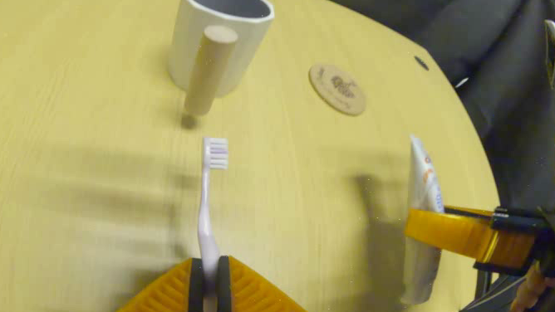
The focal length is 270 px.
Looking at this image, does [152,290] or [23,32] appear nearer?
[152,290]

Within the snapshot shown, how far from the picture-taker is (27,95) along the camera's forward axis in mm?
152

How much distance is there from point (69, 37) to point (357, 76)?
382 millimetres

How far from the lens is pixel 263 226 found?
0.201 metres

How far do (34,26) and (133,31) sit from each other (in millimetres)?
135

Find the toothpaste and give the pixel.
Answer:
(421, 270)

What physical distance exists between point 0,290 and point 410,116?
0.533 m

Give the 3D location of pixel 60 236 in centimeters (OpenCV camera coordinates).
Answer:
(-14.1, 6.5, 12.7)

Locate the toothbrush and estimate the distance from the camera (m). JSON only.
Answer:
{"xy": [208, 243], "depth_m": 0.135}

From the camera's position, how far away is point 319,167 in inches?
10.06

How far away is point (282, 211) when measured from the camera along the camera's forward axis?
21.5 centimetres

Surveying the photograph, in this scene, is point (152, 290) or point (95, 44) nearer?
point (152, 290)

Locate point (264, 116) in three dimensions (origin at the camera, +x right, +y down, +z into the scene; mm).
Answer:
(-12, -43, 254)

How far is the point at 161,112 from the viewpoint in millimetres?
208

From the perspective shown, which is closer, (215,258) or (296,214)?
(215,258)

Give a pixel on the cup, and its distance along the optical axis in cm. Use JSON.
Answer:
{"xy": [219, 36], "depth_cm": 14.1}

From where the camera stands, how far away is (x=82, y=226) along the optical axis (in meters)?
0.138

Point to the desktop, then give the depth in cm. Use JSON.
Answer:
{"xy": [3, 161], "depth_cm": 12.2}

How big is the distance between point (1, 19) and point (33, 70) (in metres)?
0.166

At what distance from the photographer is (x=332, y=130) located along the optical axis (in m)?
0.288

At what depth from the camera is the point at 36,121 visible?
150mm

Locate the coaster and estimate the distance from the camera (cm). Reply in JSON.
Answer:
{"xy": [337, 88], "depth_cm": 32.5}
